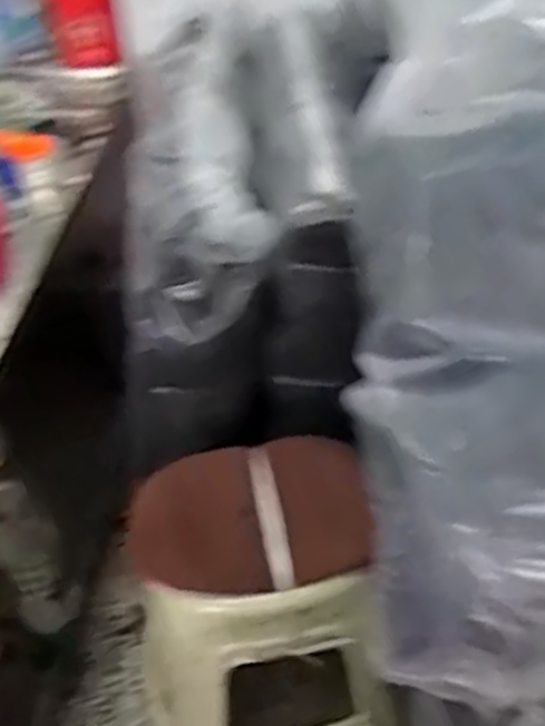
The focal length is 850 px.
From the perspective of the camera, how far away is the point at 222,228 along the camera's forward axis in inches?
51.82

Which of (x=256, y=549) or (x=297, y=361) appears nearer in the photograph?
(x=256, y=549)

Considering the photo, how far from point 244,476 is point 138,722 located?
60.5cm

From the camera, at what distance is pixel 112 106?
2.312 m

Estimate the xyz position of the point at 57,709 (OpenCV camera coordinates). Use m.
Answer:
(-0.430, 0.693, 1.604)

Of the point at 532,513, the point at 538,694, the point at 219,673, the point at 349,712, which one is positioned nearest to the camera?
the point at 532,513

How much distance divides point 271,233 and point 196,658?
641 mm

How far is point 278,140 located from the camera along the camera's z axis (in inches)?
62.08

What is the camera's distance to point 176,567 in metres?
1.329

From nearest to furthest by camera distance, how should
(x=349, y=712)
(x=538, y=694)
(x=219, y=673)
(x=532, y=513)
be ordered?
(x=532, y=513) → (x=538, y=694) → (x=219, y=673) → (x=349, y=712)

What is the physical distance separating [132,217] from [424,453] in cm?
95.1

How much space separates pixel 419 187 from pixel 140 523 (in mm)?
873

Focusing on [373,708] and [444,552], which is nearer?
[444,552]

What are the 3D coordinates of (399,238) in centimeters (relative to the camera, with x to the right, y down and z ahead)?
(9.5, -9.1, 66.2)

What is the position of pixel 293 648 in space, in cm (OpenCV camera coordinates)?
(3.0, 40.3, 115.6)

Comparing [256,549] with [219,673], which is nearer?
[219,673]

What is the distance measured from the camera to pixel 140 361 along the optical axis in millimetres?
1480

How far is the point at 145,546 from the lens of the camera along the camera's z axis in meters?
1.343

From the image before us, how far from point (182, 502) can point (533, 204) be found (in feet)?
2.787

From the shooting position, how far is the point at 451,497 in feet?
1.766

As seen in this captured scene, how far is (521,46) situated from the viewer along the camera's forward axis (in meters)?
0.738

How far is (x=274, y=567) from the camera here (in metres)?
1.269

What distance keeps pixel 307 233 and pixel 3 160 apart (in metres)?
0.925
